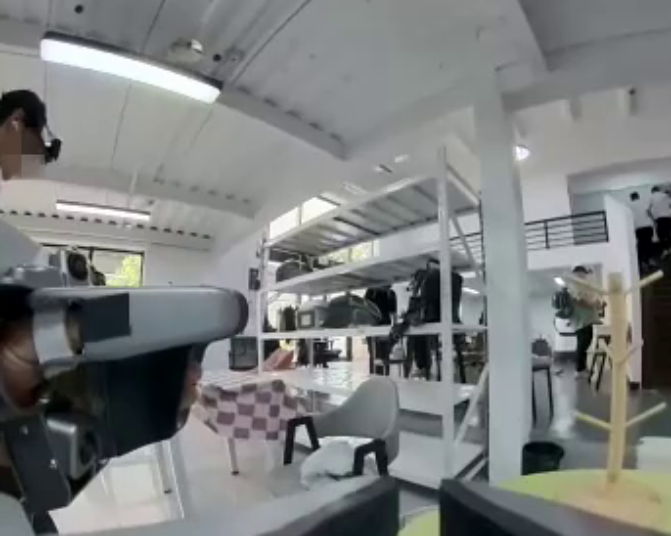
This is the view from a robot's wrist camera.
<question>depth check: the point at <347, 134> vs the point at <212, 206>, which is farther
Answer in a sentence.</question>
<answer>The point at <212, 206> is further away.</answer>
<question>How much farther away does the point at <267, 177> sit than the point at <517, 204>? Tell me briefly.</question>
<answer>Something like 2.18 m.</answer>
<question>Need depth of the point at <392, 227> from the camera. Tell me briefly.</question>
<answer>2.54 m or so.</answer>
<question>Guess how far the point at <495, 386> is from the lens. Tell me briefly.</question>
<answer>1.55 m.</answer>
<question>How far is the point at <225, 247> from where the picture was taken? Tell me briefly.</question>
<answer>About 5.60 m.</answer>
